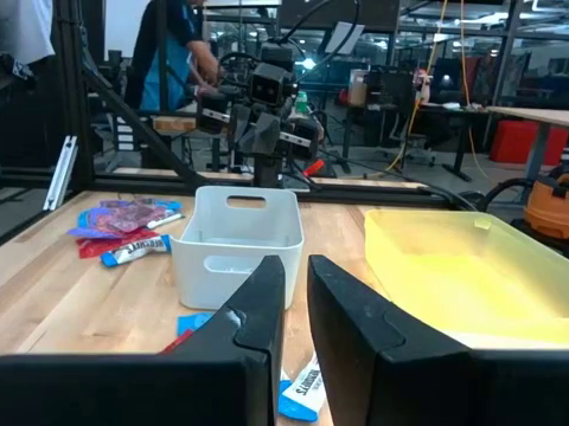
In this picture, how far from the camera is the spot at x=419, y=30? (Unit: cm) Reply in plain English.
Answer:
The spot at x=419, y=30 sits 409 centimeters from the camera.
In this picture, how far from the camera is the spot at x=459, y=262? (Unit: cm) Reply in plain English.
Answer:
The spot at x=459, y=262 sits 55 centimeters from the camera.
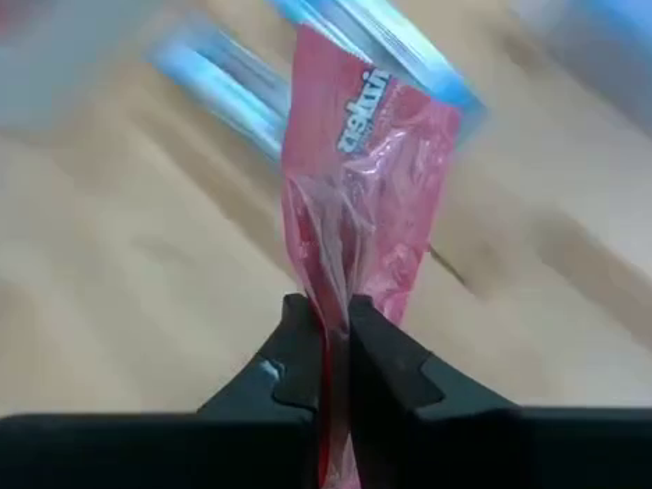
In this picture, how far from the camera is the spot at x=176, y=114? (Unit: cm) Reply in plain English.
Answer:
The spot at x=176, y=114 sits 19 centimeters from the camera.
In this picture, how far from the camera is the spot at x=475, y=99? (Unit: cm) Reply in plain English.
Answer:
The spot at x=475, y=99 sits 17 centimeters from the camera.
